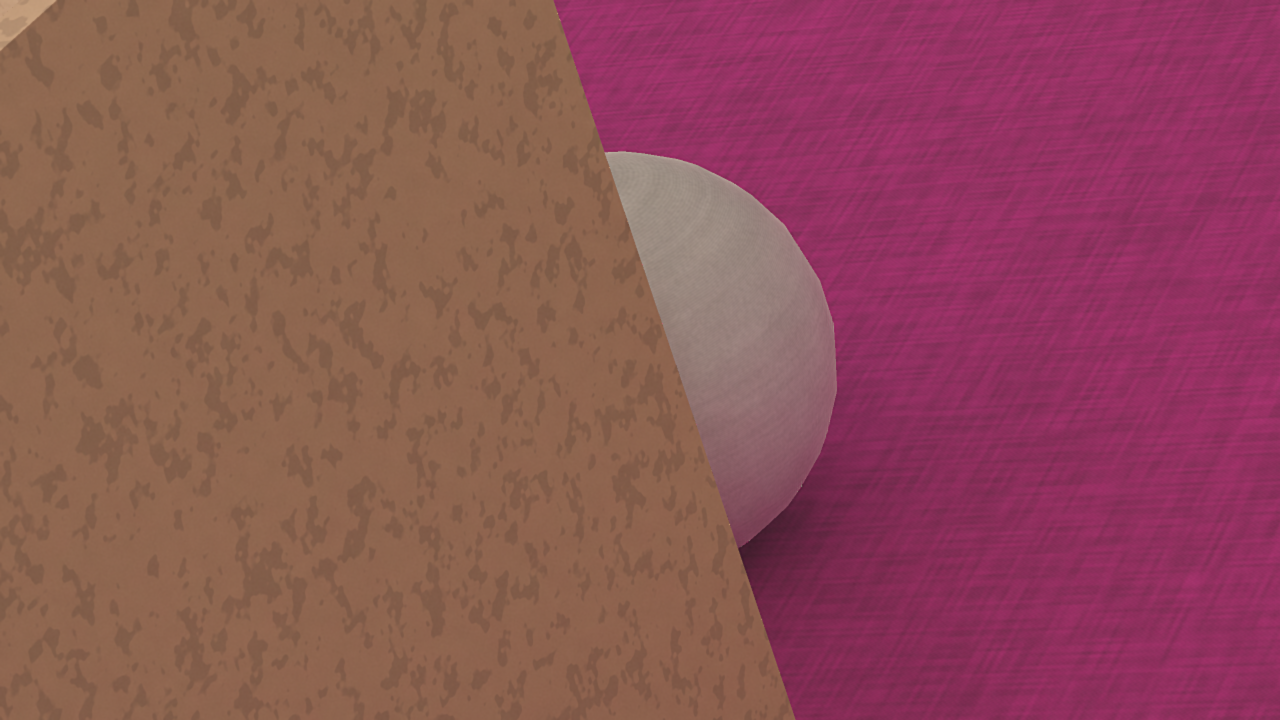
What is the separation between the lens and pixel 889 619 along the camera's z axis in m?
0.834

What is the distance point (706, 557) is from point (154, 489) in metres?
0.111

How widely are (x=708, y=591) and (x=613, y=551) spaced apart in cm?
2.2

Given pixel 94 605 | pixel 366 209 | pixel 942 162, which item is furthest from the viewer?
pixel 942 162

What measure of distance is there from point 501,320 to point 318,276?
3.6 cm

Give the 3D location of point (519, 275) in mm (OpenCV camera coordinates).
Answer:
(-14, -10, 629)

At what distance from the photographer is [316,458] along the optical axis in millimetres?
596

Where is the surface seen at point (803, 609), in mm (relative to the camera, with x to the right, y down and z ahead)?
(26, 40, 845)

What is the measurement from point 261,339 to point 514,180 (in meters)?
0.052

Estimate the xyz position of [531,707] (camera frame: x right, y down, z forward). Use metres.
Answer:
(-0.013, 0.041, 0.632)

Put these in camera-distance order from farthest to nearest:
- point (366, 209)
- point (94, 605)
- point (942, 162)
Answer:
point (942, 162) → point (366, 209) → point (94, 605)

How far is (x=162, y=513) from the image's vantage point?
57.3cm

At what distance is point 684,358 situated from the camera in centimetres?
82.5

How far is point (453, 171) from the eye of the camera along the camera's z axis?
618mm

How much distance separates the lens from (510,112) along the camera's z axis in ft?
2.059

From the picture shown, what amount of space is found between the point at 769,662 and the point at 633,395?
47mm

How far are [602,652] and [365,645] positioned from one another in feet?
0.159

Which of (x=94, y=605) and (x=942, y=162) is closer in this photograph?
(x=94, y=605)

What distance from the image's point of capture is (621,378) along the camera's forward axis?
648 mm

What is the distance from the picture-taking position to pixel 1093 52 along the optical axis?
0.988 meters

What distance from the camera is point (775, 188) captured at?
978mm

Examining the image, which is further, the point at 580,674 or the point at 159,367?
the point at 580,674
